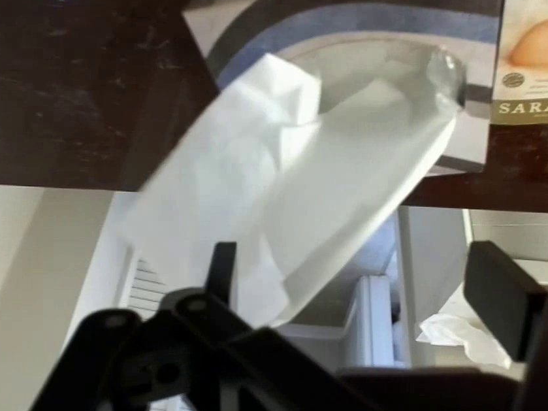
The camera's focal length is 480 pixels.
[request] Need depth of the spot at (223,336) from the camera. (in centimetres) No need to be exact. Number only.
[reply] 10
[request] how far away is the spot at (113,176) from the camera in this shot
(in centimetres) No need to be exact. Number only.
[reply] 50
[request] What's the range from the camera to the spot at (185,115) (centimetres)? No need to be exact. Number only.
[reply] 41
